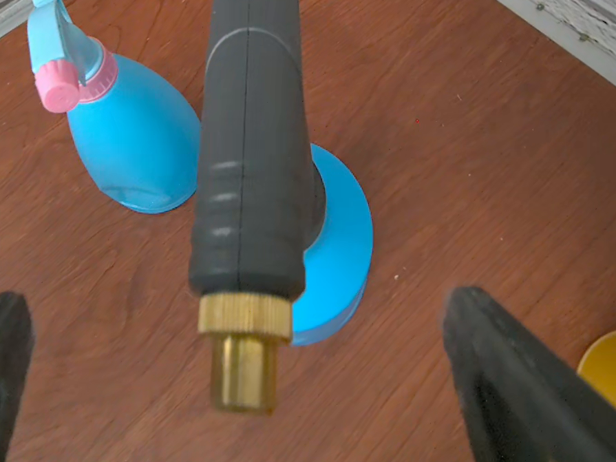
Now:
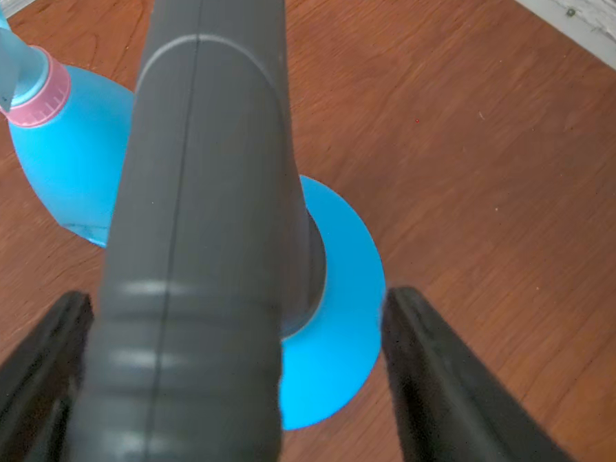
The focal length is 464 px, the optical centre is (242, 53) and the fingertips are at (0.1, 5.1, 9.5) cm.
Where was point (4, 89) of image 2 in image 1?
[81, 69]
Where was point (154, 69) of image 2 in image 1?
[220, 49]
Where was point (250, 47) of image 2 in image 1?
[281, 36]
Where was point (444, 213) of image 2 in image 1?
[425, 178]
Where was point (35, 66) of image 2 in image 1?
[93, 52]
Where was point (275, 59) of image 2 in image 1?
[295, 47]
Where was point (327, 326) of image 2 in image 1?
[326, 251]
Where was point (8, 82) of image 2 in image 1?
[81, 64]
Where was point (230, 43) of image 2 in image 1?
[269, 33]
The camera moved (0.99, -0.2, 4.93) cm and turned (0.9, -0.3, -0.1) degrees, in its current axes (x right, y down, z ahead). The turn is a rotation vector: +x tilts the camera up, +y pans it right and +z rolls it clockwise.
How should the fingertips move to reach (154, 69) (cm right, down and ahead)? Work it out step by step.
Match in image 1: (220, 49)
Lens distortion: small
Corrected for the turn = (220, 49) rotated by (-0.9, 0.3, 0.1) degrees = (222, 56)
Parallax in x = 222 - 154 = 68 px
Pixels from centre = 222 - 242 = -20 px
Depth = (focal length * move right - pixels from centre * move ahead) / parallax = (464 * 0.99 - (-20) * 4.93) / 68 = (459.36 - (-98.6)) / 68 = 557.96 / 68 = 8.2 cm
Right of the camera = (x - centre x) * depth / focal length = (154 - 242) * 8.2 / 464 = -1.6 cm
Down from the camera = (y - centre y) * depth / focal length = (69 - 53) * 8.2 / 464 = 0.3 cm
From the fingertips = (right, down, depth) - fingertips = (-1.6, 0.3, 8.2) - (0.1, 5.1, 9.5) = (-1.7, -4.8, -1.3) cm
Between the fingers? no
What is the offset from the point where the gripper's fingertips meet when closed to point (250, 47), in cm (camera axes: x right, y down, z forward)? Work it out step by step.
Match in image 1: (281, 36)
Lens distortion: small
Corrected for the turn = (281, 36) rotated by (-0.9, 0.3, 0.1) degrees = (283, 43)
Parallax in x = 283 - 250 = 33 px
Pixels from centre = 283 - 242 = 41 px
Depth = (focal length * move right - pixels from centre * move ahead) / parallax = (464 * 0.99 - 41 * 4.93) / 33 = (459.36 - 202.13) / 33 = 257.23 / 33 = 7.8 cm
Right of the camera = (x - centre x) * depth / focal length = (250 - 242) * 7.8 / 464 = 0.1 cm
Down from the camera = (y - centre y) * depth / focal length = (47 - 53) * 7.8 / 464 = -0.1 cm
From the fingertips = (right, down, depth) - fingertips = (0.1, -0.1, 7.8) - (0.1, 5.1, 9.5) = (0.0, -5.2, -1.7) cm
Between the fingers? no
